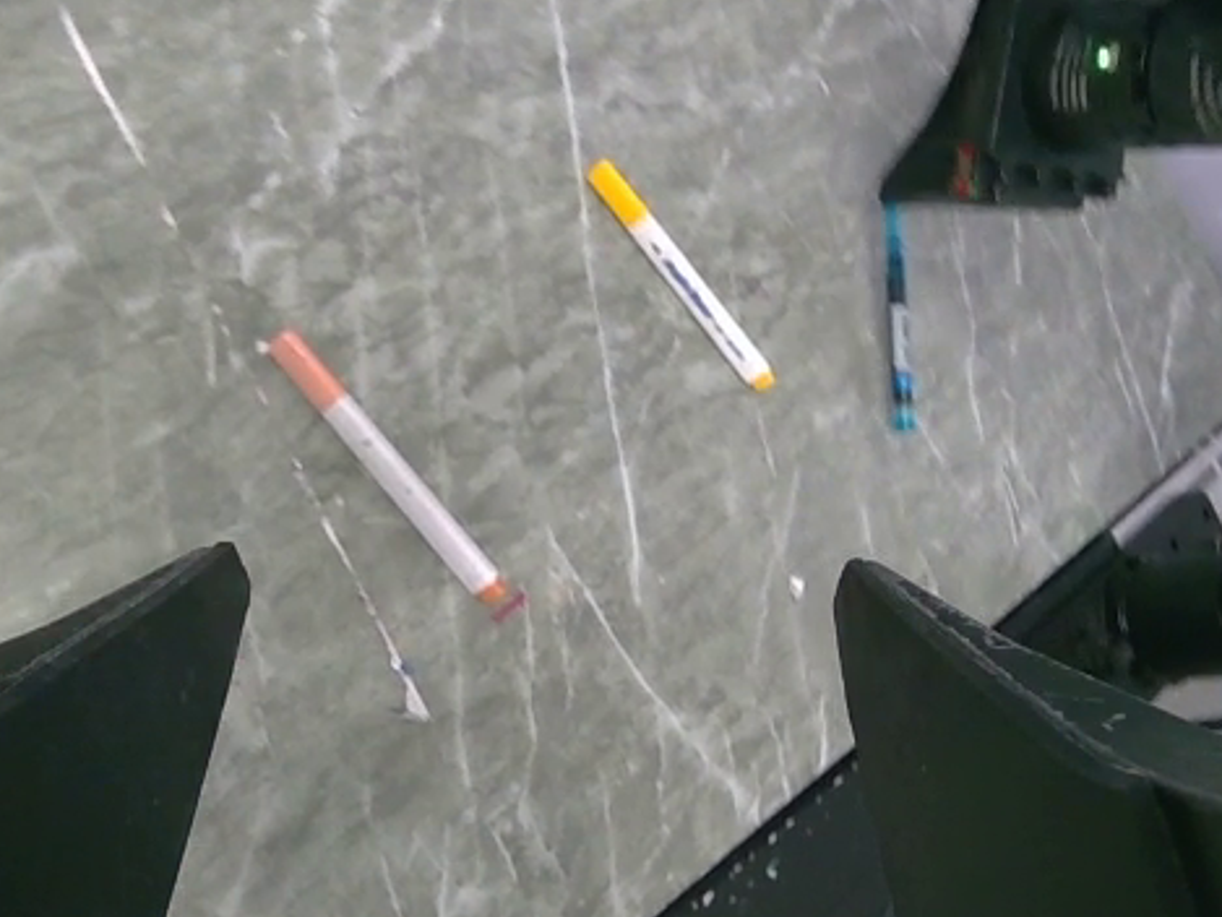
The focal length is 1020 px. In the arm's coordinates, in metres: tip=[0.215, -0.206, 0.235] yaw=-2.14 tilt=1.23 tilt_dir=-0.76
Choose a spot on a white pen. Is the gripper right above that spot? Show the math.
White pen: pixel (611, 183)
Where the gripper would land: (253, 682)
Error right in the image ~ 0.125 m
Error up in the image ~ 0.217 m
Image right, in the arm's axes = (cos(yaw), sin(yaw)) = (cos(-2.14), sin(-2.14)) = (-0.539, -0.842)
Image up, in the arm's axes = (-sin(yaw), cos(yaw)) = (0.842, -0.539)
Move = error right * image right + error up * image up = 0.125 * (-0.539, -0.842) + 0.217 * (0.842, -0.539) = (0.115, -0.222) m
Target = tip + move = (0.215, -0.206) + (0.115, -0.222) = (0.330, -0.428) m
Length of the move = sqrt(0.115**2 + (-0.222)**2) = 0.250 m
Lined up (within 0.02 m)? 0.250 >= 0.02, so no
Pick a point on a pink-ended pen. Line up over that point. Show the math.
Pink-ended pen: pixel (308, 373)
Where the gripper would land: (253, 682)
Error right in the image ~ 0.006 m
Error up in the image ~ 0.107 m
Image right, in the arm's axes = (cos(yaw), sin(yaw)) = (cos(-2.14), sin(-2.14)) = (-0.539, -0.842)
Image up, in the arm's axes = (-sin(yaw), cos(yaw)) = (0.842, -0.539)
Move = error right * image right + error up * image up = 0.006 * (-0.539, -0.842) + 0.107 * (0.842, -0.539) = (0.087, -0.063) m
Target = tip + move = (0.215, -0.206) + (0.087, -0.063) = (0.302, -0.269) m
Length of the move = sqrt(0.087**2 + (-0.063)**2) = 0.107 m
Lined up already (within 0.02 m)? 0.107 >= 0.02, so no
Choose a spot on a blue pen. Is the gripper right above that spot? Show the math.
Blue pen: pixel (905, 423)
Where the gripper would land: (253, 682)
Error right in the image ~ 0.296 m
Error up in the image ~ 0.139 m
Image right, in the arm's axes = (cos(yaw), sin(yaw)) = (cos(-2.14), sin(-2.14)) = (-0.539, -0.842)
Image up, in the arm's axes = (-sin(yaw), cos(yaw)) = (0.842, -0.539)
Move = error right * image right + error up * image up = 0.296 * (-0.539, -0.842) + 0.139 * (0.842, -0.539) = (-0.043, -0.324) m
Target = tip + move = (0.215, -0.206) + (-0.043, -0.324) = (0.172, -0.530) m
Length of the move = sqrt((-0.043)**2 + (-0.324)**2) = 0.327 m
Lined up (within 0.02 m)? 0.327 >= 0.02, so no
